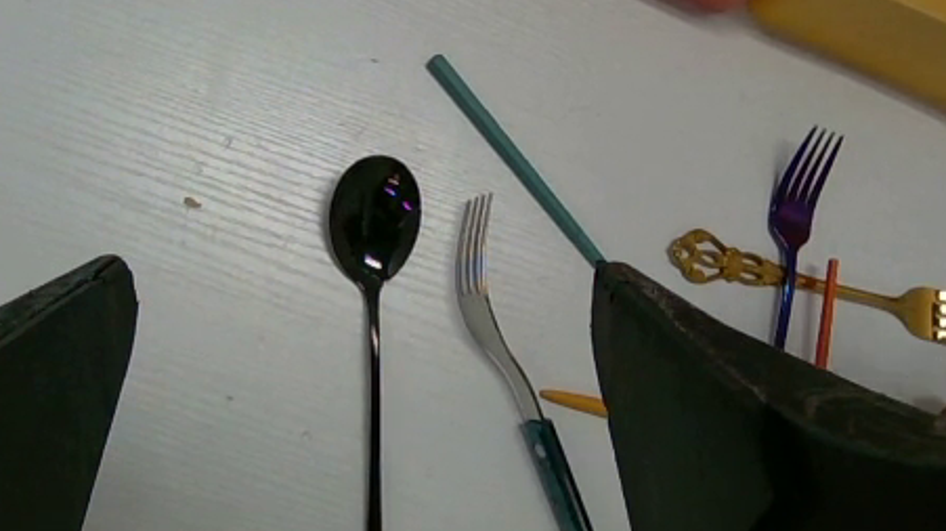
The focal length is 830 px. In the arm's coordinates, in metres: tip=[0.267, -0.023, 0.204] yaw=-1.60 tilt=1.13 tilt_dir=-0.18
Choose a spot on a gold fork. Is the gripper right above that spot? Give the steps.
Gold fork: pixel (934, 313)
Where the gripper would land: (232, 325)
Error right in the picture ~ 0.356 m
Error up in the picture ~ 0.010 m
Picture right, in the arm's axes = (cos(yaw), sin(yaw)) = (cos(-1.60), sin(-1.60)) = (-0.029, -1.000)
Picture up, in the arm's axes = (-sin(yaw), cos(yaw)) = (1.000, -0.029)
Move = error right * picture right + error up * picture up = 0.356 * (-0.029, -1.000) + 0.010 * (1.000, -0.029) = (0.000, -0.356) m
Target = tip + move = (0.267, -0.023) + (0.000, -0.356) = (0.267, -0.379) m
Distance to move = sqrt(0.000**2 + (-0.356)**2) = 0.356 m
Lined up (within 0.02 m)? 0.356 >= 0.02, so no
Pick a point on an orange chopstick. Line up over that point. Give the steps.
Orange chopstick: pixel (831, 275)
Where the gripper would land: (232, 325)
Error right in the picture ~ 0.294 m
Error up in the picture ~ 0.029 m
Picture right, in the arm's axes = (cos(yaw), sin(yaw)) = (cos(-1.60), sin(-1.60)) = (-0.029, -1.000)
Picture up, in the arm's axes = (-sin(yaw), cos(yaw)) = (1.000, -0.029)
Move = error right * picture right + error up * picture up = 0.294 * (-0.029, -1.000) + 0.029 * (1.000, -0.029) = (0.020, -0.295) m
Target = tip + move = (0.267, -0.023) + (0.020, -0.295) = (0.287, -0.318) m
Distance to move = sqrt(0.020**2 + (-0.295)**2) = 0.296 m
Lined up before moving (within 0.02 m)? 0.296 >= 0.02, so no
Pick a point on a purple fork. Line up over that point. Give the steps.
Purple fork: pixel (798, 187)
Where the gripper would land: (232, 325)
Error right in the picture ~ 0.277 m
Error up in the picture ~ 0.072 m
Picture right, in the arm's axes = (cos(yaw), sin(yaw)) = (cos(-1.60), sin(-1.60)) = (-0.029, -1.000)
Picture up, in the arm's axes = (-sin(yaw), cos(yaw)) = (1.000, -0.029)
Move = error right * picture right + error up * picture up = 0.277 * (-0.029, -1.000) + 0.072 * (1.000, -0.029) = (0.064, -0.279) m
Target = tip + move = (0.267, -0.023) + (0.064, -0.279) = (0.331, -0.302) m
Distance to move = sqrt(0.064**2 + (-0.279)**2) = 0.286 m
Lined up before moving (within 0.02 m)? 0.286 >= 0.02, so no
